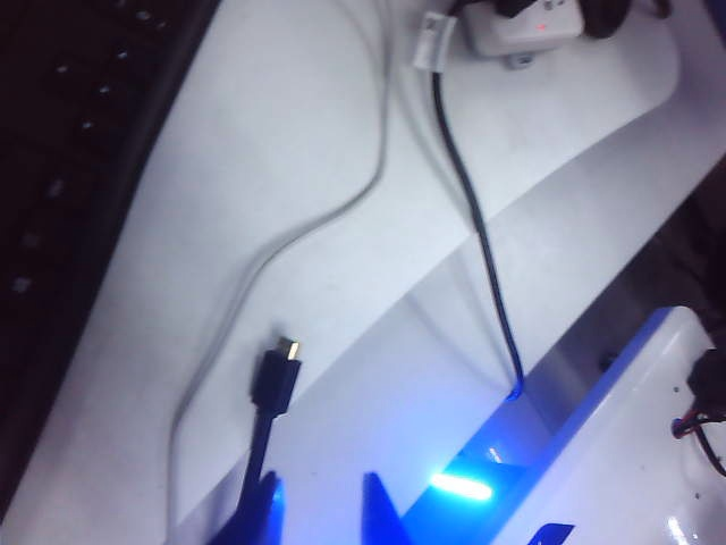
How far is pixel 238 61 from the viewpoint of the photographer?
29.6cm

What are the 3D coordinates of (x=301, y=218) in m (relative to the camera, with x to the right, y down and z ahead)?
(-0.042, -0.033, 0.304)

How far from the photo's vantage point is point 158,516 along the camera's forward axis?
25.9 cm

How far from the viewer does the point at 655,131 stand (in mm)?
540

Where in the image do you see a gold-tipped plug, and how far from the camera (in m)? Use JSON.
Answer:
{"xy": [276, 374], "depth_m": 0.274}

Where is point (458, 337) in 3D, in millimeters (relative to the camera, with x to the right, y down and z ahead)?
(69, 51, 413)

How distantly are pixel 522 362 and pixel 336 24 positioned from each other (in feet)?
0.98

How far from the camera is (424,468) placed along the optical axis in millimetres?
390

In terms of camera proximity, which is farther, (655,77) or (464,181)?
(655,77)

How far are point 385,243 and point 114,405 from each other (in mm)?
175

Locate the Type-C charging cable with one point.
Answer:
[285,239]

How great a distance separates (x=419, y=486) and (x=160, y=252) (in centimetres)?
25.2

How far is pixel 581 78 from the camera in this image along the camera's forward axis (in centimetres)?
41.8

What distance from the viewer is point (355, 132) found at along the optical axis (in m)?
0.33

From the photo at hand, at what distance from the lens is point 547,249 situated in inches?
18.10

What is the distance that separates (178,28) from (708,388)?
1.767ft

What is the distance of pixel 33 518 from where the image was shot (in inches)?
9.22

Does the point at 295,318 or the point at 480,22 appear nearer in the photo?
the point at 295,318

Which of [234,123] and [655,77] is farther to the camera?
[655,77]
